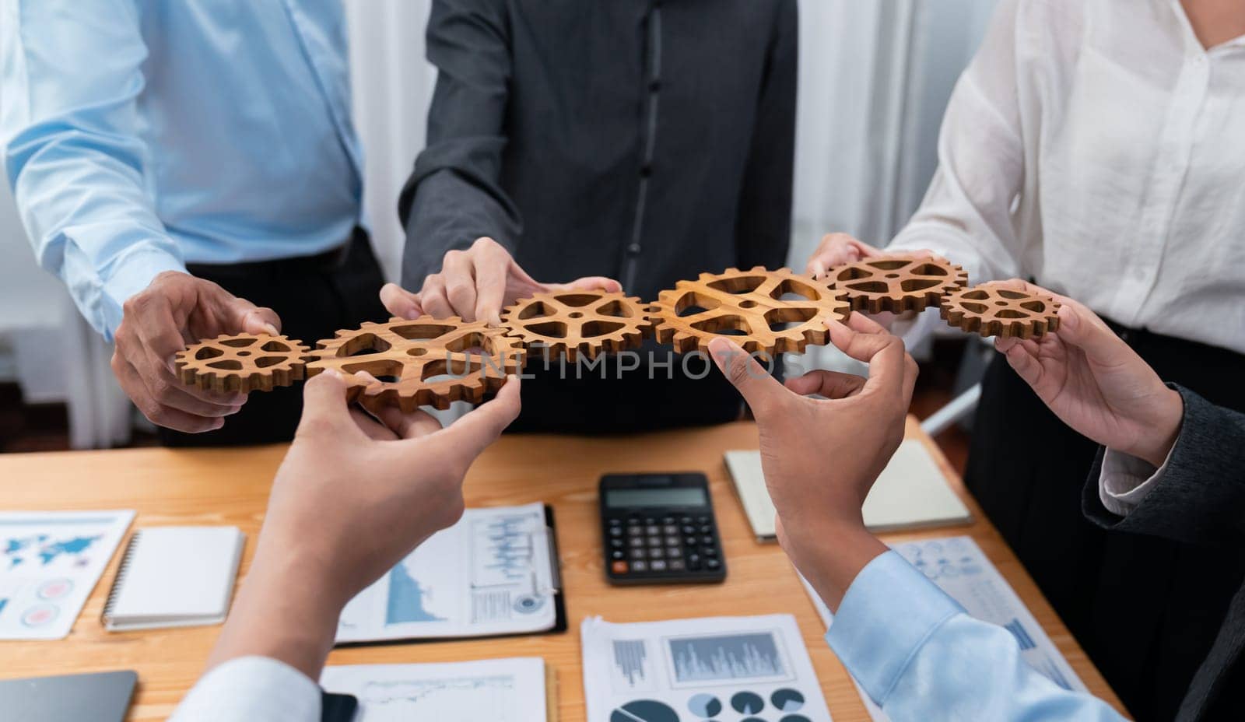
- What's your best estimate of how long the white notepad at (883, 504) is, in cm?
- about 21 centimeters
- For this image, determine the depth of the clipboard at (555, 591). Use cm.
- about 96 centimeters
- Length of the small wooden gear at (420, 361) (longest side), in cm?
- about 14 centimeters
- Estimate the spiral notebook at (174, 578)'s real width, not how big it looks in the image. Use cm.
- about 9 centimeters
